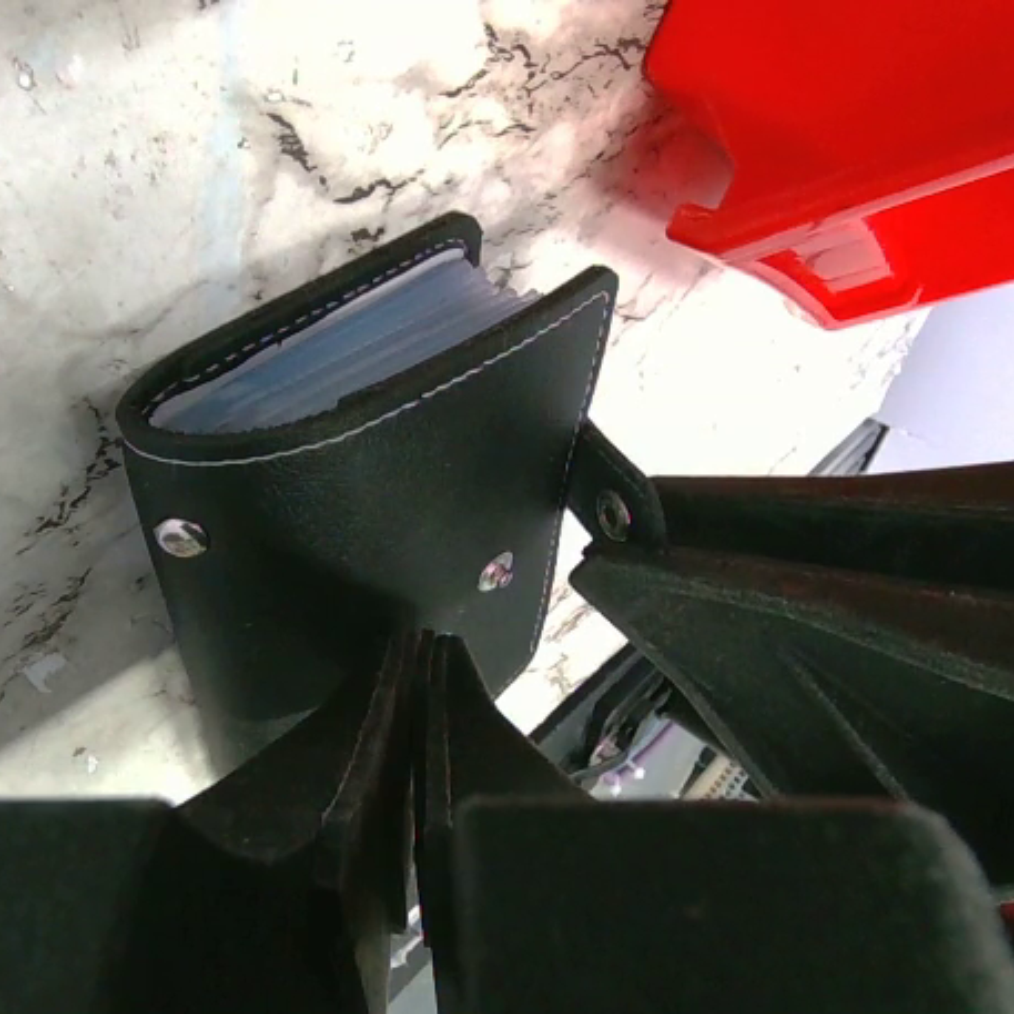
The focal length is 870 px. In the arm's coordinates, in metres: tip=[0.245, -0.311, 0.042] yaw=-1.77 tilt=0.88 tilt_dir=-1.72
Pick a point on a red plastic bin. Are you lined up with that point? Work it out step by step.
Red plastic bin: pixel (935, 149)
Where the gripper would land if it went straight down: (303, 572)
Error right in the picture: about 0.082 m
Error up in the picture: about 0.068 m
Picture right, in the arm's axes = (cos(yaw), sin(yaw)) = (cos(-1.77), sin(-1.77)) = (-0.198, -0.980)
Picture up, in the arm's axes = (-sin(yaw), cos(yaw)) = (0.980, -0.198)
Move = error right * picture right + error up * picture up = 0.082 * (-0.198, -0.980) + 0.068 * (0.980, -0.198) = (0.050, -0.094) m
Goal = tip + move = (0.245, -0.311) + (0.050, -0.094) = (0.295, -0.405) m
Distance to move = sqrt(0.050^2 + (-0.094)^2) = 0.106 m
Lined up (within 0.02 m)? 0.106 >= 0.02, so no
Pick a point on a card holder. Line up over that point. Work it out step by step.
Card holder: pixel (349, 493)
Where the gripper would land if it went straight down: (303, 572)
Error right in the picture: about -0.009 m (measured parallel to the ground, though from here the point appears right of the landing spot)
Error up in the picture: about 0.042 m
Picture right, in the arm's axes = (cos(yaw), sin(yaw)) = (cos(-1.77), sin(-1.77)) = (-0.198, -0.980)
Picture up, in the arm's axes = (-sin(yaw), cos(yaw)) = (0.980, -0.198)
Move = error right * picture right + error up * picture up = -0.009 * (-0.198, -0.980) + 0.042 * (0.980, -0.198) = (0.043, 0.001) m
Goal = tip + move = (0.245, -0.311) + (0.043, 0.001) = (0.288, -0.310) m
Distance to move = sqrt(0.043^2 + 0.001^2) = 0.043 m
Lined up to begin with (within 0.02 m)? 0.043 >= 0.02, so no
